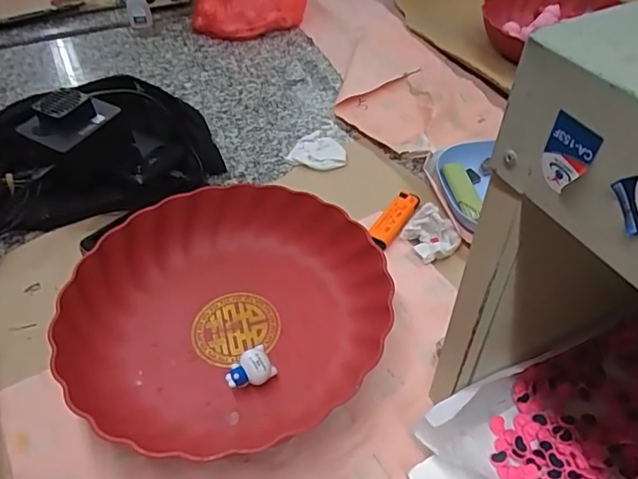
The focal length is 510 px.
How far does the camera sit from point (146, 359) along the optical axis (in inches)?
15.82

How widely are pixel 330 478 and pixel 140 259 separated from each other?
0.244 m

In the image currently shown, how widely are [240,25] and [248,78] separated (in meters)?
0.177

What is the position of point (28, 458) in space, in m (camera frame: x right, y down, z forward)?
(-0.199, 0.150, 0.359)

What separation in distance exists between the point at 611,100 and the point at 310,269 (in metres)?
0.331

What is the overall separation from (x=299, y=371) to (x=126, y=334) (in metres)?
0.142

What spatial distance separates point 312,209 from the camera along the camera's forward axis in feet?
1.532

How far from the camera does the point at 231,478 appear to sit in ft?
1.110

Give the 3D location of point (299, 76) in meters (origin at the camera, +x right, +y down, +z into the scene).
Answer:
(-0.028, -0.242, 0.750)

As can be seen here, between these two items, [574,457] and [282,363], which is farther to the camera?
[282,363]

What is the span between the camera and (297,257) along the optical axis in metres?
0.472

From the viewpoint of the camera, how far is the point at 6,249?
506 mm

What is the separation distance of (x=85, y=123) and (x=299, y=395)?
1.194 ft

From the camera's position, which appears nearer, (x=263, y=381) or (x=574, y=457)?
(x=574, y=457)

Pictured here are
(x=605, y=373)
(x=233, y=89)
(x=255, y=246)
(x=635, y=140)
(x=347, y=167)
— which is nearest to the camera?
(x=635, y=140)

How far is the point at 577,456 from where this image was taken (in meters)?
0.316

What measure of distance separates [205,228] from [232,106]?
26.5 centimetres

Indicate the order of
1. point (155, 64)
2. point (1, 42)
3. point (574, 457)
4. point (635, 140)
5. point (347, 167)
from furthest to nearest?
1. point (1, 42)
2. point (155, 64)
3. point (347, 167)
4. point (574, 457)
5. point (635, 140)

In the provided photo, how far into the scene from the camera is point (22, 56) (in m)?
1.193

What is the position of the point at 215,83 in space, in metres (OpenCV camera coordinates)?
(-0.150, -0.226, 0.733)

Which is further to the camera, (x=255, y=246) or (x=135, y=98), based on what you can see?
(x=135, y=98)

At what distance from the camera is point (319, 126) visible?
2.114 feet

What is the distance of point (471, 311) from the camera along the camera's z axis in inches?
10.93
